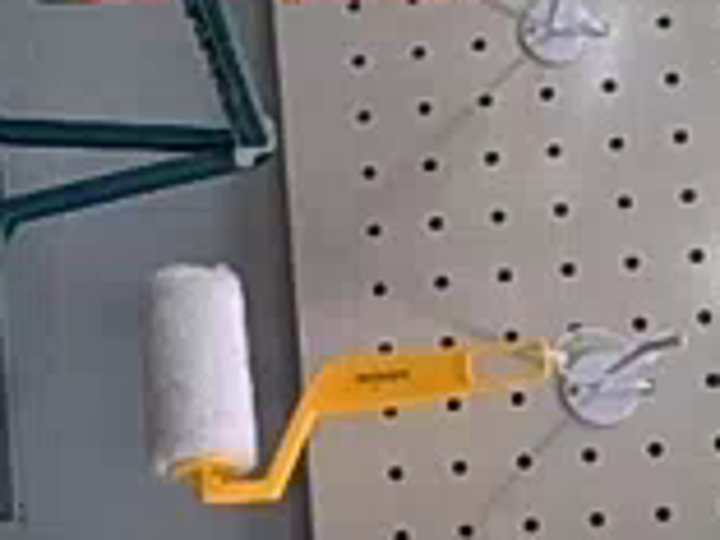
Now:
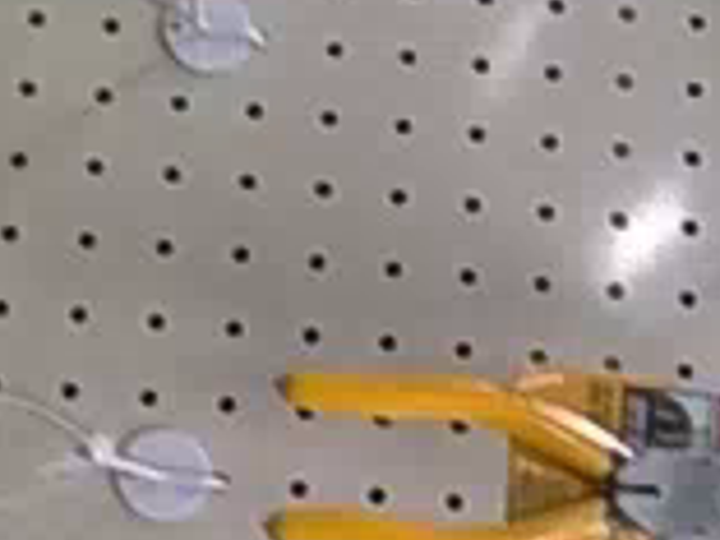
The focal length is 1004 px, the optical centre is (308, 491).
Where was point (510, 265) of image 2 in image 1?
out of view
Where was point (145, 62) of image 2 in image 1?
[553, 425]
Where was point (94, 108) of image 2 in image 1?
[518, 474]
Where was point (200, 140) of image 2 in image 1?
[615, 485]
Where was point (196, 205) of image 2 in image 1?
out of view
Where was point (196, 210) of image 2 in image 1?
out of view
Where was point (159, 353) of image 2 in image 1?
out of view
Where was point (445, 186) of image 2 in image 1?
out of view
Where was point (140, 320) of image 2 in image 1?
out of view
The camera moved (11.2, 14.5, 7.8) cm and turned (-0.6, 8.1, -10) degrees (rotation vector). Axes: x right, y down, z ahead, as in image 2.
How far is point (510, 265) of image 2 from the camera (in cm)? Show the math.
In image 1: out of view, so can't triangulate
Depth ≈ 38.4 cm
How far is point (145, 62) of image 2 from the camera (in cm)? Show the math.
In image 1: (553, 425)
Lens distortion: small
Without the rotation = (553, 425) rotated by (0.6, -8.1, 10) degrees = (416, 447)
Shift in y = 447 - 62 = 385 px
Pixels from centre = 447 - 491 = -44 px
Depth = (focal length * move down - pixels from centre * move ahead) / shift = (1004 * 14.5 - (-44) * 7.8) / 385 = (14558 - (-343.2)) / 385 = 14901.2 / 385 = 38.7 cm
